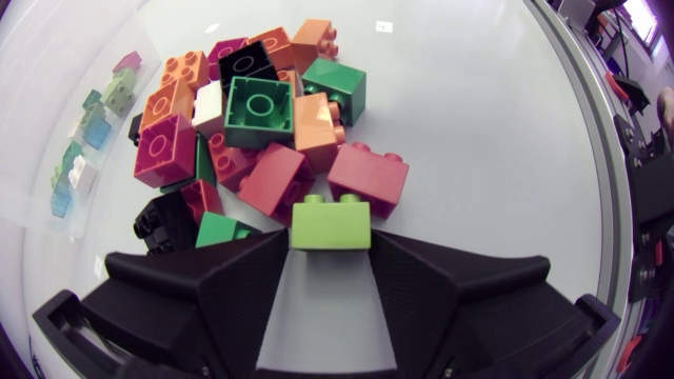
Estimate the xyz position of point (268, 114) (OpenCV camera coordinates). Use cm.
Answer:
(-2.8, -2.7, 10.8)

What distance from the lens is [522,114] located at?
0.446 ft

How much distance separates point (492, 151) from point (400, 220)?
0.079 meters

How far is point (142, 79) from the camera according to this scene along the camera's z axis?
19.2 cm

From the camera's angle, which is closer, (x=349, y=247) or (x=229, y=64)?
(x=349, y=247)

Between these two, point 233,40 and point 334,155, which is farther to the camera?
point 233,40

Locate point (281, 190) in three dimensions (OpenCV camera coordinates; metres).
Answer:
(-0.020, 0.008, 0.101)

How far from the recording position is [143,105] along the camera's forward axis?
0.187 m

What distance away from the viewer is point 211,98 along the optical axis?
0.128 meters

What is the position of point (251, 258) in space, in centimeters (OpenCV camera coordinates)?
(-2.2, 2.6, 6.5)

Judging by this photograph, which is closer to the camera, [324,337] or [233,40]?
[324,337]

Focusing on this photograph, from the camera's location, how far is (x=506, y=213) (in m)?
0.113

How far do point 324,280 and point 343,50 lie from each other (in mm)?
166

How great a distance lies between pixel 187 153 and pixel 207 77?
7.3 cm

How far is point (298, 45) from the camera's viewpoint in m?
0.140

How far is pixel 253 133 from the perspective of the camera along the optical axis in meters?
0.103

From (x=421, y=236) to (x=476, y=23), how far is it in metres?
0.231

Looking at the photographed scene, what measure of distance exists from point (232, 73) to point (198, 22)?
0.699 ft

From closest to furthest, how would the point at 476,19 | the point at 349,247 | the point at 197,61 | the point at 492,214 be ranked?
the point at 349,247, the point at 492,214, the point at 197,61, the point at 476,19

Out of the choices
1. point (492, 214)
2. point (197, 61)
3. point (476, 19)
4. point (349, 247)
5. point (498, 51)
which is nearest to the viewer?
point (349, 247)

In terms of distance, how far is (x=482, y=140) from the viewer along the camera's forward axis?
132 millimetres

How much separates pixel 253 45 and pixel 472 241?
0.172m

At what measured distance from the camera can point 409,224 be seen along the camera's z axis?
119mm
